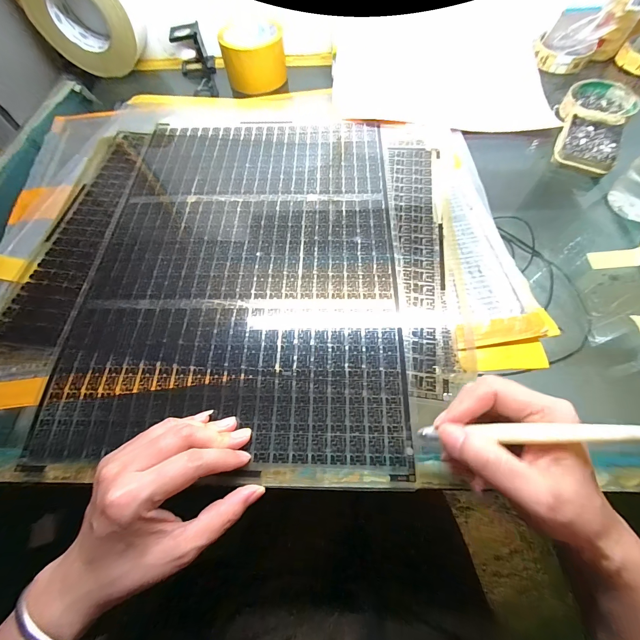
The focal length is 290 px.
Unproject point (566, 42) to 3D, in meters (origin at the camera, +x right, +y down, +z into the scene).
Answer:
(0.386, -0.434, 0.459)

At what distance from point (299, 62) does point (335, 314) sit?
505 mm

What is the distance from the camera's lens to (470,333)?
26.0 centimetres

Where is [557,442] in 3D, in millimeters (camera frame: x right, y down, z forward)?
(134, 69, 165)

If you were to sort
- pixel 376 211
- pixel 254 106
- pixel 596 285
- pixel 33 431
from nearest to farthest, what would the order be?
pixel 33 431
pixel 376 211
pixel 254 106
pixel 596 285

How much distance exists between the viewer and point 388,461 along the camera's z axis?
0.224 meters

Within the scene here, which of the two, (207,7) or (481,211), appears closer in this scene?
(481,211)

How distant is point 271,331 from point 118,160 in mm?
336

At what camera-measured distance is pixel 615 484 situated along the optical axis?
0.713 feet

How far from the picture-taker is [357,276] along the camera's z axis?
28.9 cm

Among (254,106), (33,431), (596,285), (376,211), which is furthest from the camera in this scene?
(596,285)

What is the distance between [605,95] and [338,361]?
0.541 metres

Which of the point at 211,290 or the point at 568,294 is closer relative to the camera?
the point at 211,290

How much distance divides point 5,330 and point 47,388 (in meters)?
0.087

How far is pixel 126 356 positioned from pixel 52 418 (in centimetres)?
7.3

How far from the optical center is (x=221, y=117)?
1.394 ft

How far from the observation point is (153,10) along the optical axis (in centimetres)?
47.2

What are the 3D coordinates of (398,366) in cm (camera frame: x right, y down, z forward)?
(6.7, 4.0, 25.0)

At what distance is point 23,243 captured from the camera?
328 mm

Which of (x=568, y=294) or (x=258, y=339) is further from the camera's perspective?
(x=568, y=294)

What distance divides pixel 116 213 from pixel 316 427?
13.09 inches

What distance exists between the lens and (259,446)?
0.760 feet

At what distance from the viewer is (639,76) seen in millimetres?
453
